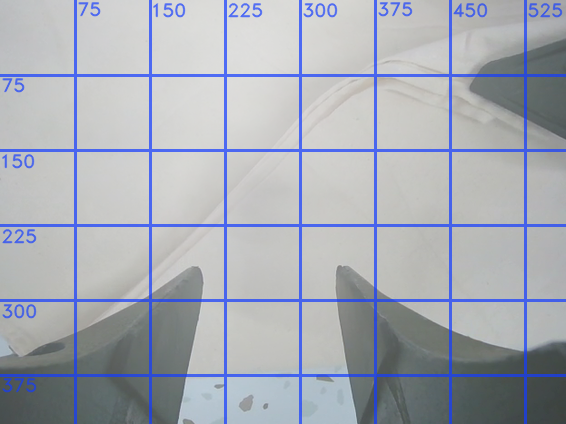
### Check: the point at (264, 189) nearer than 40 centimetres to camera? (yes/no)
Yes

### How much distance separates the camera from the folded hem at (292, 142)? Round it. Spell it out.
Twenty-three centimetres

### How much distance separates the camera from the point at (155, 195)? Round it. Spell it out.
Twenty-three centimetres

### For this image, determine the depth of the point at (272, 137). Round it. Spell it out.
Twenty-three centimetres

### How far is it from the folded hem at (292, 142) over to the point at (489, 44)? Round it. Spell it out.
Twelve centimetres

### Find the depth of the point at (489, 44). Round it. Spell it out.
Eighteen centimetres

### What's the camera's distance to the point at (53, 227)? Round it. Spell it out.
Twenty-three centimetres

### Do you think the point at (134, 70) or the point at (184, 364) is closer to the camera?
The point at (184, 364)

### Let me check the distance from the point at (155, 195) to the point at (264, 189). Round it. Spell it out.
Seven centimetres

